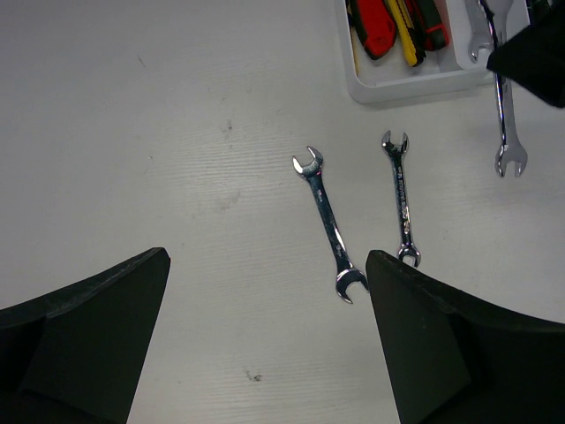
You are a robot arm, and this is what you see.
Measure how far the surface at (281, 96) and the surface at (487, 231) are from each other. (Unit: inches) 10.5
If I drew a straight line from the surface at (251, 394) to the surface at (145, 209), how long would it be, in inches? 9.1
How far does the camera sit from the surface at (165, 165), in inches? 15.3
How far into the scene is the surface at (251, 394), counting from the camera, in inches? 14.3
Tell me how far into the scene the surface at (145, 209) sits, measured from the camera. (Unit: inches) 15.2
